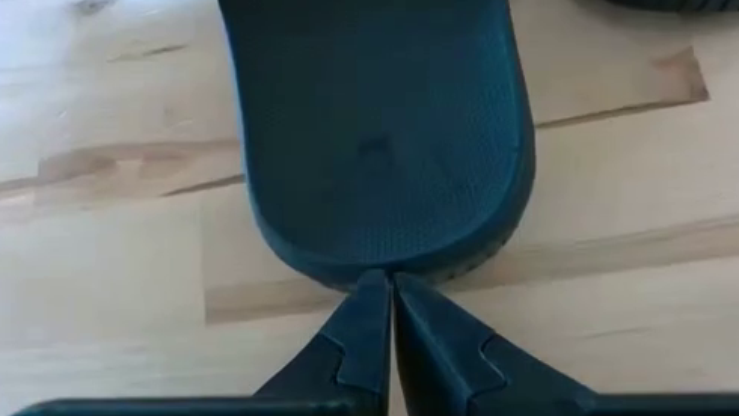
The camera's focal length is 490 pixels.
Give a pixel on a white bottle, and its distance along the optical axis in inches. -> Not in the image.
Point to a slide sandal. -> 373,104
